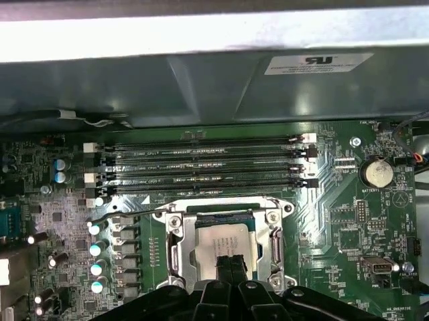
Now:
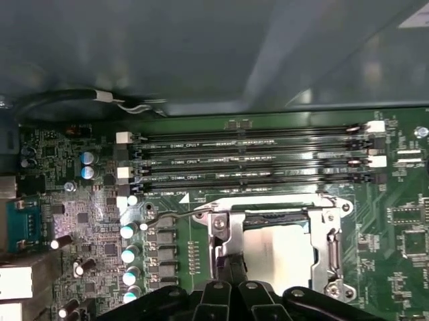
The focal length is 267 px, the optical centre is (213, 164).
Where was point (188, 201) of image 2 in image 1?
[148, 202]
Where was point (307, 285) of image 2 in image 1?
[251, 276]
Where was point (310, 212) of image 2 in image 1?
[254, 212]
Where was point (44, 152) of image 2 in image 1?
[23, 159]
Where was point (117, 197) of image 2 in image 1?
[86, 199]
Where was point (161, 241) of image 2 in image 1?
[124, 237]
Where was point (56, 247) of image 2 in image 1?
[32, 242]
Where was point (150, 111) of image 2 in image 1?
[115, 124]
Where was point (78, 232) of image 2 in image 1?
[53, 229]
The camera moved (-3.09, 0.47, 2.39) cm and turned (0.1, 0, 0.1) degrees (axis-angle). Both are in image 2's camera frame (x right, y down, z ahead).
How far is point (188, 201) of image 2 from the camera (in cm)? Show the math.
Same point in image 1: (148, 202)
Lens distortion: small
Corrected for the turn = (148, 202) rotated by (-0.1, 0, -0.1) degrees = (148, 203)
Shift in x = 148 - 188 = -40 px
Pixels from centre = 148 - 213 = -65 px
Depth = (focal length * move right - pixels from centre * move ahead) / shift = (267 * (-3.09) - (-65) * 2.39) / (-40) = (-825.03 - (-155.35)) / (-40) = -669.68 / (-40) = 16.7 cm
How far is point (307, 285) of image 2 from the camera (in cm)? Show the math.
Same point in image 1: (251, 276)
Lens distortion: small
Corrected for the turn = (251, 276) rotated by (-0.1, 0, -0.1) degrees = (251, 276)
Shift in x = 251 - 307 = -56 px
Pixels from centre = 251 - 213 = 38 px
Depth = (focal length * move right - pixels from centre * move ahead) / shift = (267 * (-3.09) - 38 * 2.39) / (-56) = (-825.03 - 90.82) / (-56) = -915.85 / (-56) = 16.4 cm
